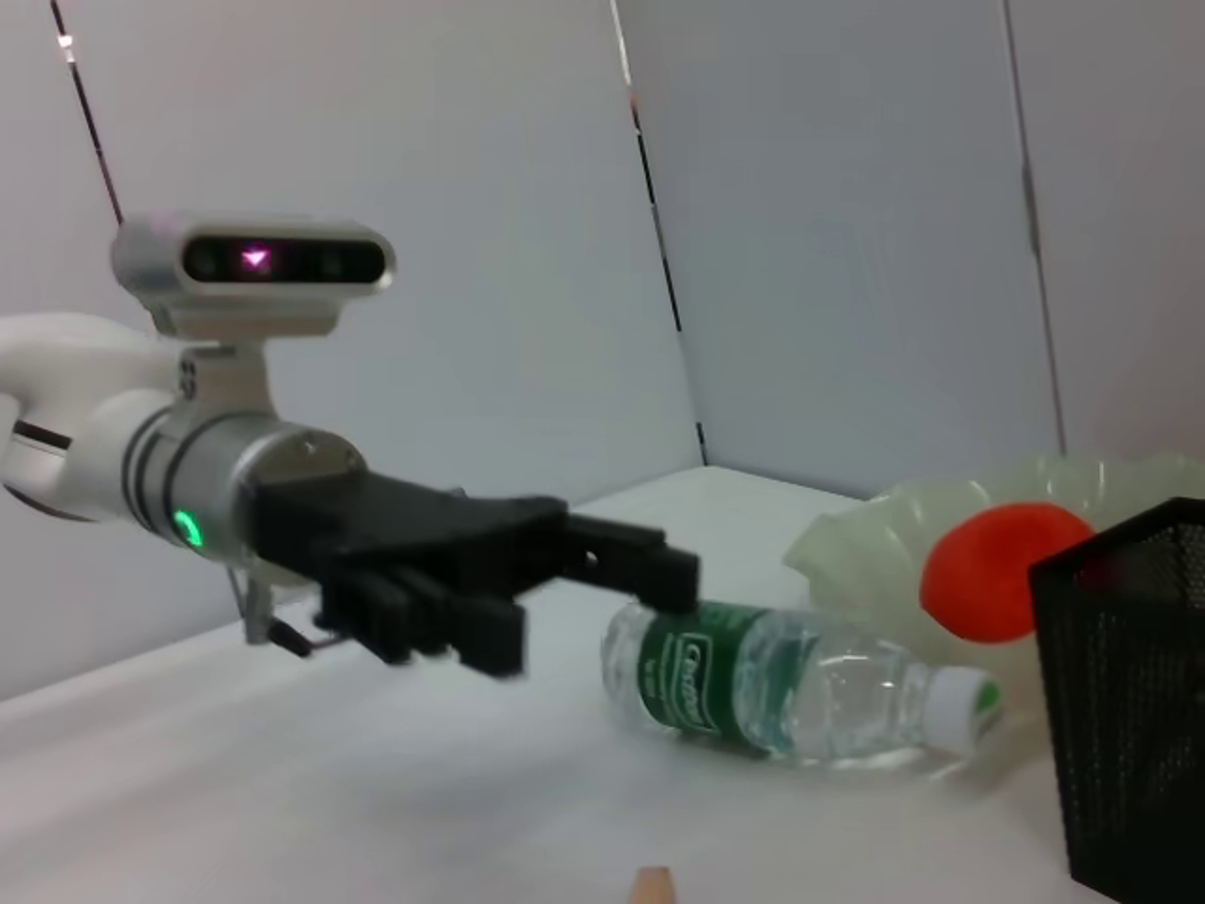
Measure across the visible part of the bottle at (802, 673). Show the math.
True span ≈ 6.0 cm
Endpoints: (787, 758), (813, 615)
Span in the image = √((813 - 787)² + (758 - 615)²) = 145 px
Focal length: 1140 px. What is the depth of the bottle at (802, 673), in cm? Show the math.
Depth = focal length · true span / span in the image = 1140 · 6.0 / 145 = 47.2 cm
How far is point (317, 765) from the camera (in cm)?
58.7
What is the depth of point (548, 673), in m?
0.638
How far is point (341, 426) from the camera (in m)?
0.880
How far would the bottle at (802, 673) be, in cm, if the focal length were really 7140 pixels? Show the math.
Depth = focal length · true span / span in the image = 7140 · 6.0 / 145 = 295.4 cm
